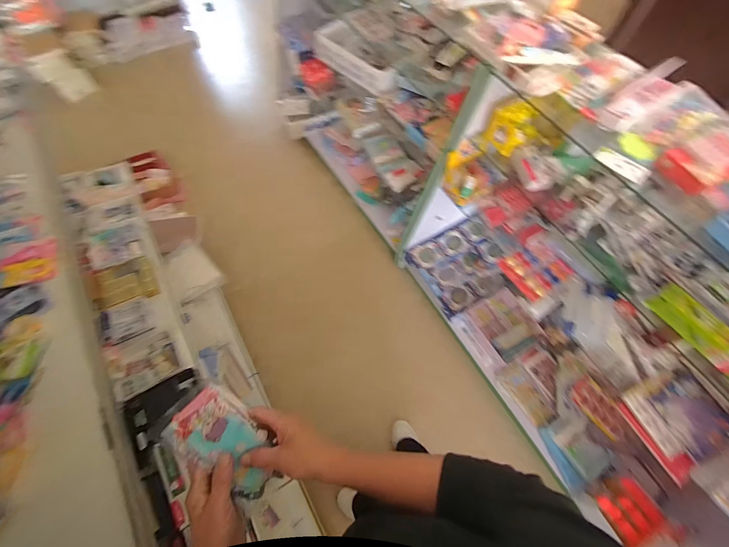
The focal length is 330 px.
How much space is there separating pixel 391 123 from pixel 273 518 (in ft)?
4.714

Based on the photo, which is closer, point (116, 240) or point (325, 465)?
point (325, 465)

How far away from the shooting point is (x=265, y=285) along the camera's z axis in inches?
65.45

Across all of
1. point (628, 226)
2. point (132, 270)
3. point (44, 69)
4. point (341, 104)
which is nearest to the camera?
point (628, 226)

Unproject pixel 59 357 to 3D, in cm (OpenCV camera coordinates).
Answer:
(-49.6, 13.6, 53.0)

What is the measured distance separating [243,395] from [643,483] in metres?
1.376

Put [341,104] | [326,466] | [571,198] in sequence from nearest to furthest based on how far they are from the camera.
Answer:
[326,466] < [571,198] < [341,104]

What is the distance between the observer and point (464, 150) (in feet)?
3.213

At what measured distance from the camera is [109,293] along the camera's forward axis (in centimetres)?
95.6

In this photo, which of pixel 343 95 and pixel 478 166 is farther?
pixel 343 95

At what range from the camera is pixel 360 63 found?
127.6cm

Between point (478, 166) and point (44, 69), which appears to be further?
point (44, 69)

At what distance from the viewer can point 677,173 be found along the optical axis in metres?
0.623

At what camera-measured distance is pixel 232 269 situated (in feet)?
5.166

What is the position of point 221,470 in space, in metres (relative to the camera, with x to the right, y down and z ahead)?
(-0.155, 0.214, 0.353)

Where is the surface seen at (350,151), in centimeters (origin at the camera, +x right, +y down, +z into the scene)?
(-7.2, -62.0, 165.9)

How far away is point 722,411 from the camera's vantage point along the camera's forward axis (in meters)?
0.800

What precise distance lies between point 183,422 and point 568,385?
127.5 cm

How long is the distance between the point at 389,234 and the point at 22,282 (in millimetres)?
1181

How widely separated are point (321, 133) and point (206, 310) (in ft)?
3.516

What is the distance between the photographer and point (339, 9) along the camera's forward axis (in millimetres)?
1462

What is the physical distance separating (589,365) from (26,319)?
1574 millimetres

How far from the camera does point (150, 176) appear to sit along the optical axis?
1.607 meters
